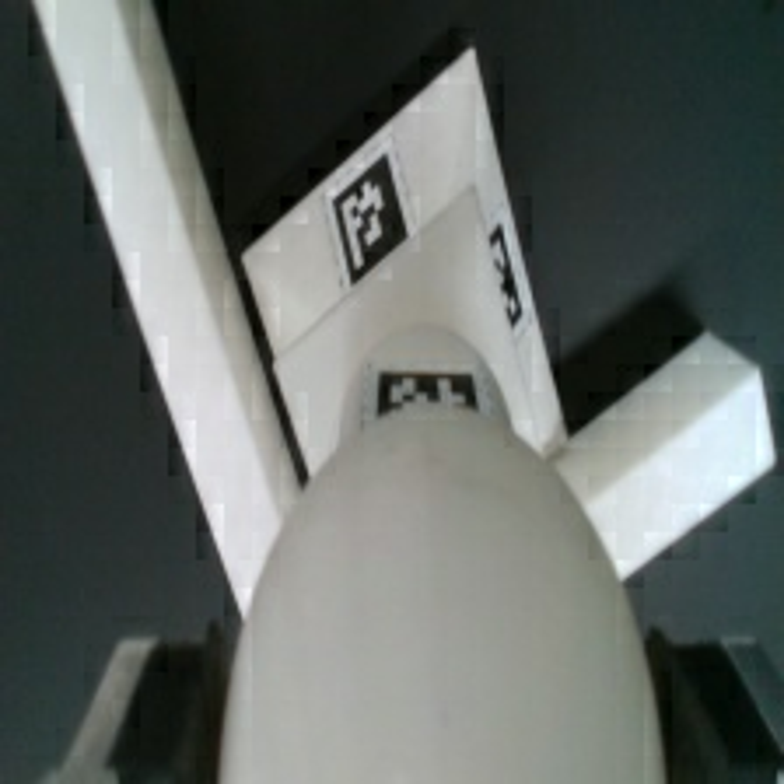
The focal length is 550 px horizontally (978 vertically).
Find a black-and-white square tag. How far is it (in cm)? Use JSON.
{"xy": [369, 218], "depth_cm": 17.7}
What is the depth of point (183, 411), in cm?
17.2
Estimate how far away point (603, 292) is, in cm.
20.0
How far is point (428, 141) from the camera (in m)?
0.178
